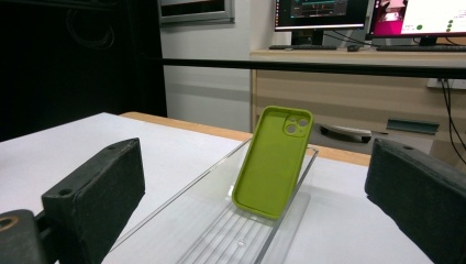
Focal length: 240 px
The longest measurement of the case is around 152 mm.
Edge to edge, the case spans 75 mm.
